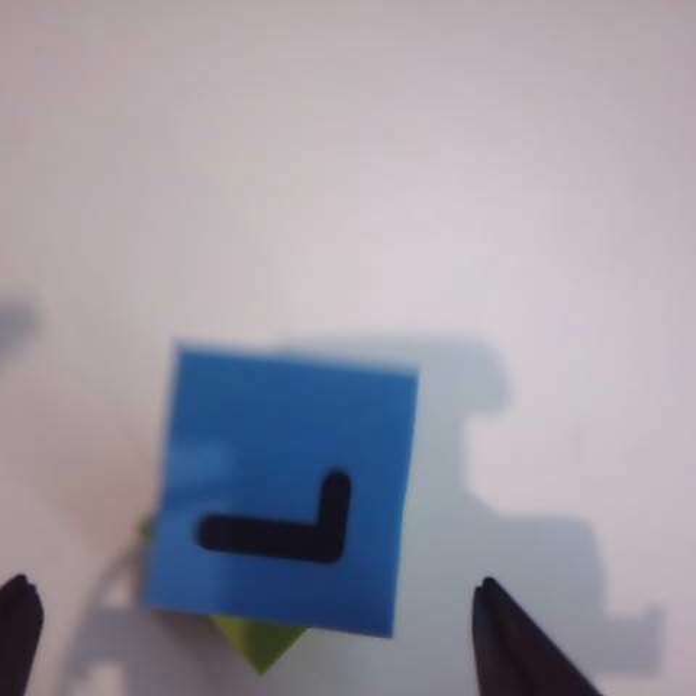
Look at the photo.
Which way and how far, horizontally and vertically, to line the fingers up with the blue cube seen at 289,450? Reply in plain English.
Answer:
0.002 meters to the right and 0.000 meters up, roughly.
